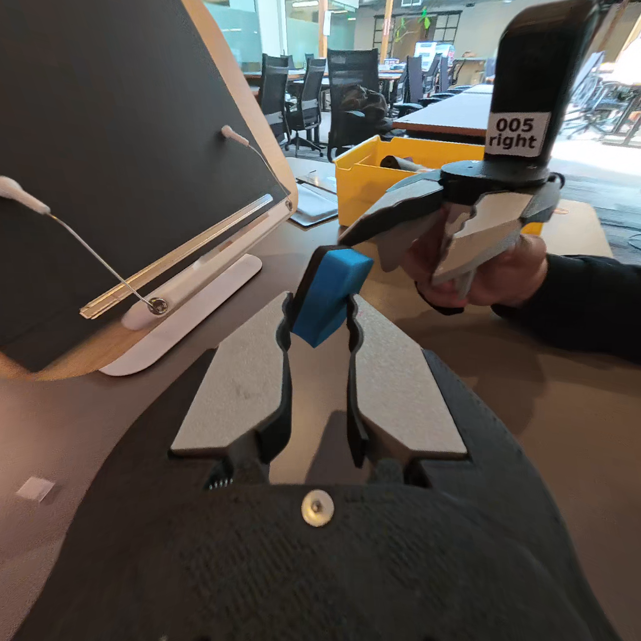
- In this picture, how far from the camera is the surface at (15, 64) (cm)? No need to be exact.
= 15
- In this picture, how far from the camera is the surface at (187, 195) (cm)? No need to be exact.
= 22
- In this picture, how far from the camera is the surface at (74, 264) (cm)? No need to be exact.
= 16
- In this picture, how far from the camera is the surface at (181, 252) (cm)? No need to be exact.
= 21
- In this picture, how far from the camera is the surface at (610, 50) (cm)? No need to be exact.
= 432
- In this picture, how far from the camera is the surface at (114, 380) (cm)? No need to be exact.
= 24
